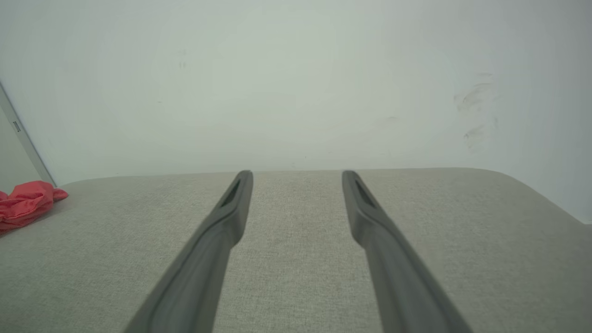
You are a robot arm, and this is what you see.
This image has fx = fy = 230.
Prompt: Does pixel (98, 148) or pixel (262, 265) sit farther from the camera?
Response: pixel (98, 148)

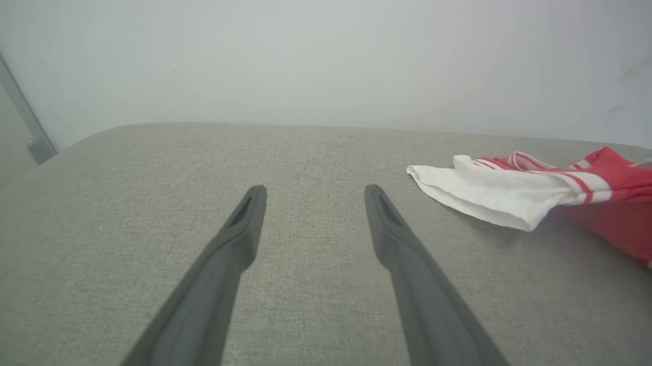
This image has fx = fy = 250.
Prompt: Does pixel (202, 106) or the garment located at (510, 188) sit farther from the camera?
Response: pixel (202, 106)

